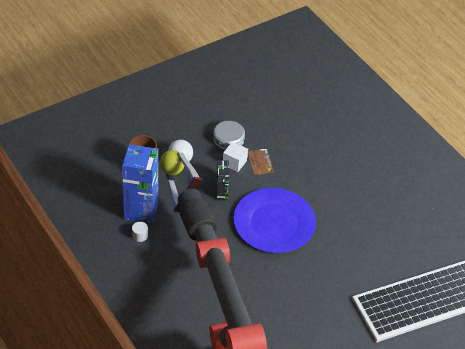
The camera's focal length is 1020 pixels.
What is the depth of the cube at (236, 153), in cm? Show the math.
Real size ≈ 6.0 cm
Opposite edges: (228, 164), (242, 147)
Apparent size = √((242 − 228)² + (164 − 147)²) = 22 px
Depth = focal length × real size ÷ apparent size = 1020 × 6.0 ÷ 22 = 278.2 cm
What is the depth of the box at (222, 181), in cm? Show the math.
Real size ≈ 10.1 cm
Opposite edges: (222, 160), (222, 199)
Apparent size = 199 − 160 = 39 px
Depth = focal length × real size ÷ apparent size = 1020 × 10.1 ÷ 39 = 264.2 cm
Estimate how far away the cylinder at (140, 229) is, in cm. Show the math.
Real size ≈ 4.9 cm
Opposite edges: (140, 222), (140, 241)
Apparent size = 241 − 222 = 19 px
Depth = focal length × real size ÷ apparent size = 1020 × 4.9 ÷ 19 = 263.1 cm
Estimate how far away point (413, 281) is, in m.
2.472
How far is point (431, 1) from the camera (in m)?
4.281
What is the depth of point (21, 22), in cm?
404.8
